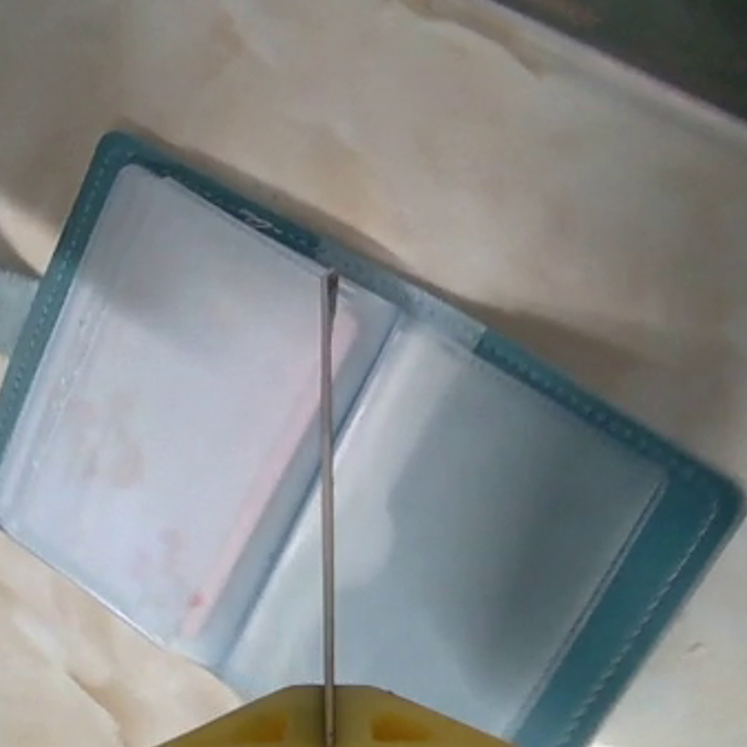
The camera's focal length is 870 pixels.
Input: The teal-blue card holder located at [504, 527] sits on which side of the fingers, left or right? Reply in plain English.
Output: Aligning the TCP with the teal-blue card holder located at [504, 527] requires a shift to the right.
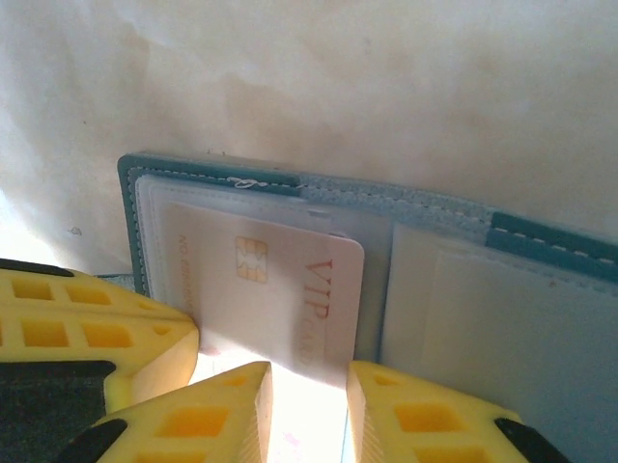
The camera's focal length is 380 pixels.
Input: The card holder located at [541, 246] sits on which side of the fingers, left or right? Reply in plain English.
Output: Aligning the TCP with the card holder located at [541, 246] requires a shift to the right.
